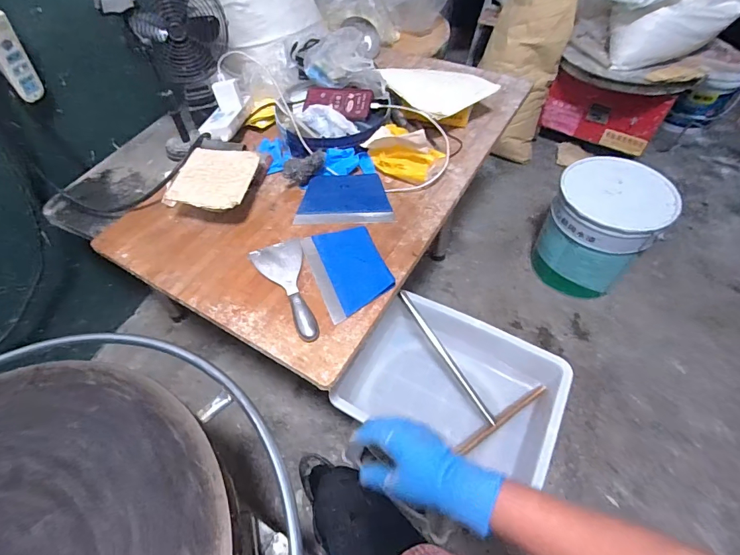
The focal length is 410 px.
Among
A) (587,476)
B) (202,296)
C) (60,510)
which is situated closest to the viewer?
(60,510)

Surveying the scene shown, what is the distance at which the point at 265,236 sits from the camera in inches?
30.37

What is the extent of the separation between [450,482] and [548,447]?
1.000ft

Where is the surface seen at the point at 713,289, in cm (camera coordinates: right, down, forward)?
(105.7, 3.4, 134.4)

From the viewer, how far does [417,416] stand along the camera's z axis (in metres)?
0.796

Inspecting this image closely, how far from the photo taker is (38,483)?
1.649 ft

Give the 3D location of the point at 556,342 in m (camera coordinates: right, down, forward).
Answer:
(0.548, 0.192, 1.264)

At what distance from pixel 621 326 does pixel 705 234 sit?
53.6cm

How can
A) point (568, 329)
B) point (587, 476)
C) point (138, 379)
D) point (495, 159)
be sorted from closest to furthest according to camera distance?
1. point (138, 379)
2. point (587, 476)
3. point (568, 329)
4. point (495, 159)

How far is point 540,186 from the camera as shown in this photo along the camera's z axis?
67.28 inches

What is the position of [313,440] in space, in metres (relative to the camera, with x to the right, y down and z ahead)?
(-0.152, 0.430, 1.096)

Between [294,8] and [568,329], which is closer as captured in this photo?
[294,8]

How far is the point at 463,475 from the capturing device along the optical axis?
45.0cm

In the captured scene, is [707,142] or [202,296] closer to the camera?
[202,296]

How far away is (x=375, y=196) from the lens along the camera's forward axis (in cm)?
82.3

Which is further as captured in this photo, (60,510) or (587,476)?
(587,476)

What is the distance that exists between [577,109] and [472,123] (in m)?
0.981

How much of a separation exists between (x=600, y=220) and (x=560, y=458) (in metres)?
0.627

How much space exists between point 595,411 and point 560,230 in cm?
50.5

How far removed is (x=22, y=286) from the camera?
0.917m

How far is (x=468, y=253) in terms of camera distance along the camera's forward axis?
145.8 centimetres

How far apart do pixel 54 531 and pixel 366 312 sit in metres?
0.483

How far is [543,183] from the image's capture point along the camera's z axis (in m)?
1.717
